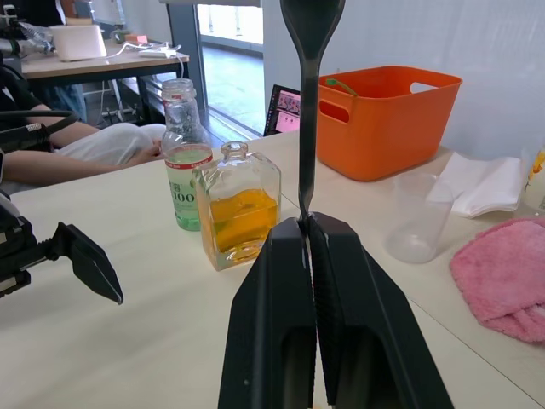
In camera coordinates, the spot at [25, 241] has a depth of 23.2cm.
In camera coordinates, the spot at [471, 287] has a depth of 35.1cm.
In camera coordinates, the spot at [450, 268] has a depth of 39.9cm.
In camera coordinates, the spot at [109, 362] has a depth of 29.7cm.
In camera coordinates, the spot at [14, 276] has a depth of 23.1cm.
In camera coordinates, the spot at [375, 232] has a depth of 46.8cm.
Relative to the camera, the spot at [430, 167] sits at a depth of 64.5cm.
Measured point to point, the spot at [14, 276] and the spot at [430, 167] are 64.9cm apart.
